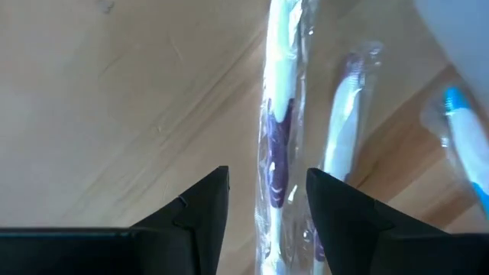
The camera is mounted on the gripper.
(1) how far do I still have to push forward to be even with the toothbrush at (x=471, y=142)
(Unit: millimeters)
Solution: 26 millimeters.
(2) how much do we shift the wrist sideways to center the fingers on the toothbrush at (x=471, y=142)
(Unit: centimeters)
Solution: 11.0 centimeters to the right.
